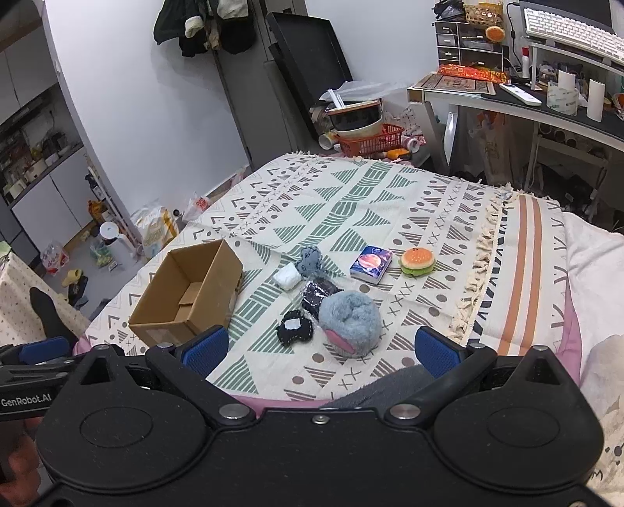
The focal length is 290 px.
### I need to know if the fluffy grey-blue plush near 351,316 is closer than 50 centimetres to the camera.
Yes.

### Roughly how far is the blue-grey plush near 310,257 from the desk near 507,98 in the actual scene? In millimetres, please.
Looks like 559 millimetres.

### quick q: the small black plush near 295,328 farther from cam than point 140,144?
No.

